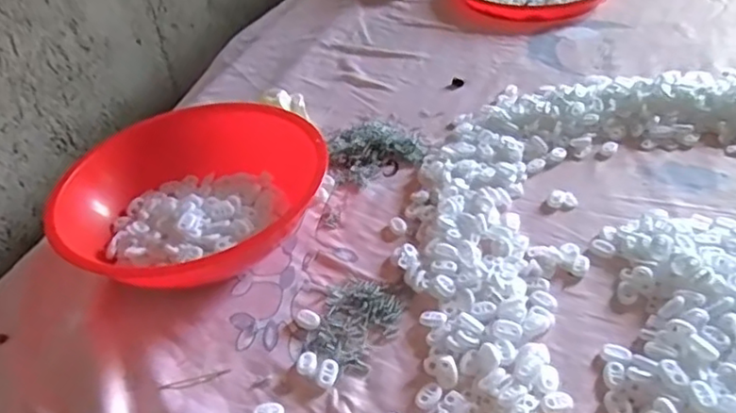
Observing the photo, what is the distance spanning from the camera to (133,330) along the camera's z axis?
53.2 centimetres

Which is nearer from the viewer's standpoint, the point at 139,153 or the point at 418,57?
the point at 139,153

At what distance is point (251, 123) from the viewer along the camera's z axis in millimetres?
653

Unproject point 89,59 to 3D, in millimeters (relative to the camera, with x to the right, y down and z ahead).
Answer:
(-414, -218, 934)

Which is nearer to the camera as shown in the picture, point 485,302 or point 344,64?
point 485,302

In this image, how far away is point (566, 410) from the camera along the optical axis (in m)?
0.433

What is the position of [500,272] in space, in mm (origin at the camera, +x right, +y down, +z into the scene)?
(112, 56, 529)

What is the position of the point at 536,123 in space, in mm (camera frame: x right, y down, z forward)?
(183, -91, 682)

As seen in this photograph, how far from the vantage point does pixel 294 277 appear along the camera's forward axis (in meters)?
0.566

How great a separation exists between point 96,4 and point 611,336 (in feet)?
2.767

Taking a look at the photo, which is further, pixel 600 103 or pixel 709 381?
pixel 600 103

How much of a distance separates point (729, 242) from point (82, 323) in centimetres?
55.2

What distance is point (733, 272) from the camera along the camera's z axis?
1.602 ft

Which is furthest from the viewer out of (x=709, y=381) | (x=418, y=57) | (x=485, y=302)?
(x=418, y=57)

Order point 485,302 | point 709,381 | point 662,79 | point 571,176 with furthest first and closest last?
point 662,79 > point 571,176 > point 485,302 > point 709,381

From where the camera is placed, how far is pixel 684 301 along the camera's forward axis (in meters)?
0.475

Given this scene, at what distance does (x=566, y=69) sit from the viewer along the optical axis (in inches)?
31.87

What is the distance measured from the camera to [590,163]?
646mm

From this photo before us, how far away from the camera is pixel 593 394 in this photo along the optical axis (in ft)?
1.454

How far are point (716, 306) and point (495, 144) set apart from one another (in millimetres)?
273

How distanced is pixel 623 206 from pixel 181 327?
1.365 feet

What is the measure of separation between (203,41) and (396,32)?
44.7 cm

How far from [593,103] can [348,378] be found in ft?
1.370
